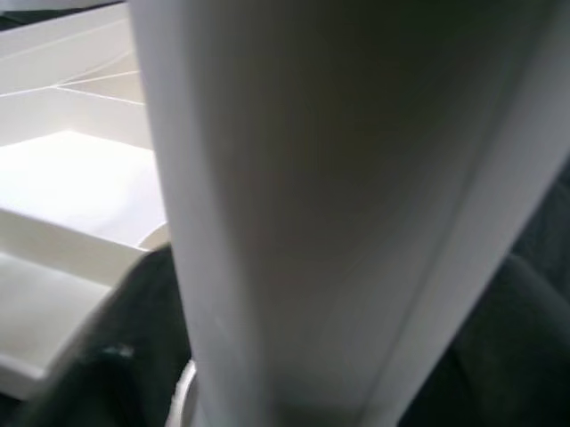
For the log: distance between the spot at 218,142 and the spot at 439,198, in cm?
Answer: Approximately 3.4 cm.
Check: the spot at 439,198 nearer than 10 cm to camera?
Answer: Yes.
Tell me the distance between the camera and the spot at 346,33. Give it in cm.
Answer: Approximately 4.3 cm.
